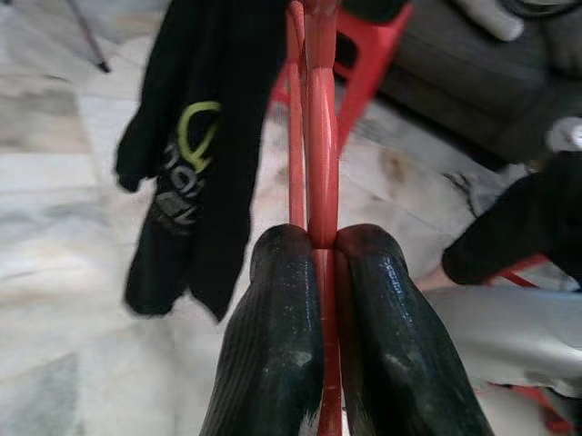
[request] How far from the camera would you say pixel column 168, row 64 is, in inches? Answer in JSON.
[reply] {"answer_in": 14.6}
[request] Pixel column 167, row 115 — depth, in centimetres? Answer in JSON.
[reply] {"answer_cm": 41.0}
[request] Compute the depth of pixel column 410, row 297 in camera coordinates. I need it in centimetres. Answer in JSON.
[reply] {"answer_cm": 6.6}
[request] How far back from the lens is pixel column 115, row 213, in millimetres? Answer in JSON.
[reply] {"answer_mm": 903}
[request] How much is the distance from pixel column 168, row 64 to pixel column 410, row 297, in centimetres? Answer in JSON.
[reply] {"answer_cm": 37.9}
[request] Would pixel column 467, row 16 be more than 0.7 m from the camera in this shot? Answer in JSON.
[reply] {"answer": true}
